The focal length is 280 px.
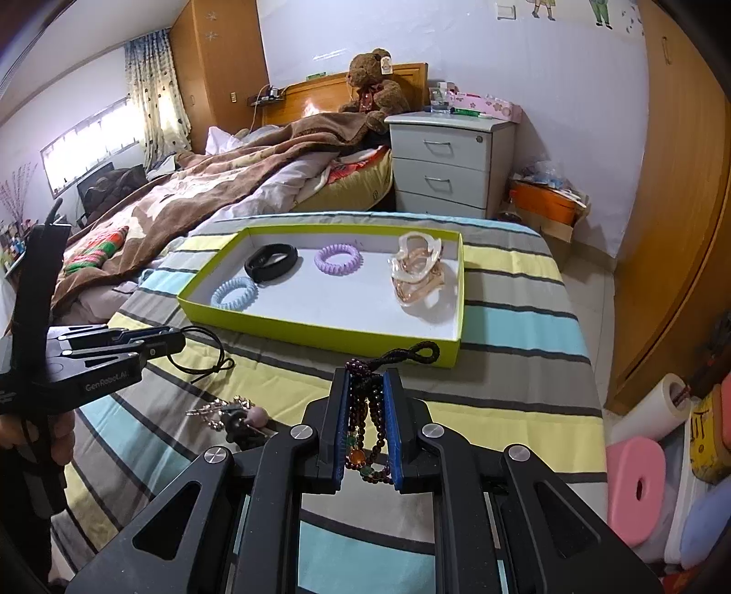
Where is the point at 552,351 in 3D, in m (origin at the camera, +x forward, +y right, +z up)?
(0.194, 0.157, -0.037)

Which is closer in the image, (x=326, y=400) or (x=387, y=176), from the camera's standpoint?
(x=326, y=400)

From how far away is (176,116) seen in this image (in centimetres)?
171.8

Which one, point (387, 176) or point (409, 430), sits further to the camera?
point (387, 176)

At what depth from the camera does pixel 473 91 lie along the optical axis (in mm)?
943

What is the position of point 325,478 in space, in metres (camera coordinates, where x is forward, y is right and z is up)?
(0.064, -0.010, -0.045)

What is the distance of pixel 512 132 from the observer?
883 millimetres

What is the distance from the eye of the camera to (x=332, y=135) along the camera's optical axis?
95.3 cm

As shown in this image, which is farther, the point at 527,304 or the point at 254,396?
the point at 527,304

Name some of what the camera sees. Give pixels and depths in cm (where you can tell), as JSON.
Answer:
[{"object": "pink stool", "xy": [640, 485]}, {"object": "cord", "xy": [206, 352]}, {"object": "dark bead bracelet", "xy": [375, 411]}, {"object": "pink-bead charm", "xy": [229, 411], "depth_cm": 17.8}, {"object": "tape roll", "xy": [658, 407]}, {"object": "nightstand", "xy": [448, 160], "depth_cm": 84.0}]

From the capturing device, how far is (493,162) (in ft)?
2.574

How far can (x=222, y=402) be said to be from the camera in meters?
0.195

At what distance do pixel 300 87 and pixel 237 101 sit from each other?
582mm

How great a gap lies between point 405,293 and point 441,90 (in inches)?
50.19

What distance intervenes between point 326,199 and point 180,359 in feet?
2.521

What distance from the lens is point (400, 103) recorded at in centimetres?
96.8

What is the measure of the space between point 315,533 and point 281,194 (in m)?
0.774

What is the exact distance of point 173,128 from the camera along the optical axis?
1786 millimetres
